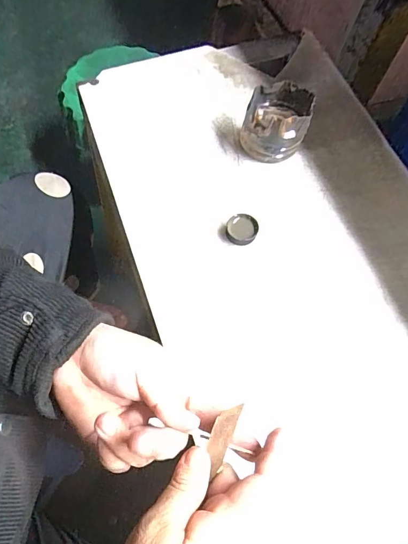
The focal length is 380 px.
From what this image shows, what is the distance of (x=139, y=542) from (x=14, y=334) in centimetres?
15.6

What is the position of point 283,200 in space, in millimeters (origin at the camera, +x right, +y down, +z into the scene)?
(78, -69, 442)

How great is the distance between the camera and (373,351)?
365 mm

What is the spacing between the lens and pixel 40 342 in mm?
236

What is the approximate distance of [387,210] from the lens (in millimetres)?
427

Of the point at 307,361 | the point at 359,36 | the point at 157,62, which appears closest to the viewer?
the point at 307,361

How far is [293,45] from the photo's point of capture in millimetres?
559

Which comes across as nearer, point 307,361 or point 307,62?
point 307,361

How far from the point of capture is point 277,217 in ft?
1.445

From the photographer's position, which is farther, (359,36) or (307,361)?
(359,36)

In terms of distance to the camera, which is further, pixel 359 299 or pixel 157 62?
pixel 157 62

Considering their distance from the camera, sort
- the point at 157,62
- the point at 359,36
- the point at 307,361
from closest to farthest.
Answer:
the point at 307,361, the point at 157,62, the point at 359,36

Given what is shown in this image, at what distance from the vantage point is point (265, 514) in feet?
0.995

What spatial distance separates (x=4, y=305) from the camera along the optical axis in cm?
24.3

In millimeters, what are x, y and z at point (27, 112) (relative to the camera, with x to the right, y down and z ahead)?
(-580, -498, 1242)

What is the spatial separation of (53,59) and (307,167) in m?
1.342

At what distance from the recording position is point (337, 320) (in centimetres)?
38.1

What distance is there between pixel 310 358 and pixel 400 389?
0.248 ft

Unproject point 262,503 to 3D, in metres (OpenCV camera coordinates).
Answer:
(0.048, 0.199, 0.307)

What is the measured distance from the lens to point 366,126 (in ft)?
1.591

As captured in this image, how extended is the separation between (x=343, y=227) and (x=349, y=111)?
0.523 ft

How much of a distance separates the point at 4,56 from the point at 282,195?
1425 millimetres

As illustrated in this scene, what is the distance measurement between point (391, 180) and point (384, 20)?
0.255 meters
